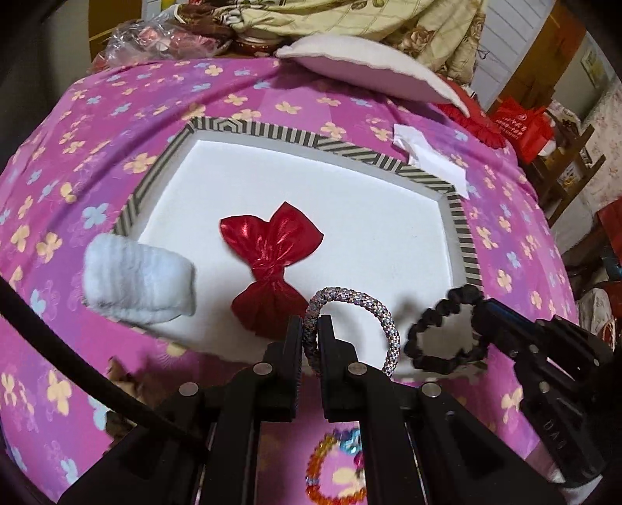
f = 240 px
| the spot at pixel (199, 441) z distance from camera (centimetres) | 4.7 |
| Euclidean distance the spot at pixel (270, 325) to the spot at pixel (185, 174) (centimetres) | 18.1 |
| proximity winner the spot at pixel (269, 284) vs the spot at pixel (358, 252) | spot at pixel (269, 284) |
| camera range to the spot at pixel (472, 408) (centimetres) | 17.3 |
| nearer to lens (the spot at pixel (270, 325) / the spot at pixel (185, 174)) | spot at pixel (270, 325) |
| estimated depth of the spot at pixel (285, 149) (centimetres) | 25.1 |
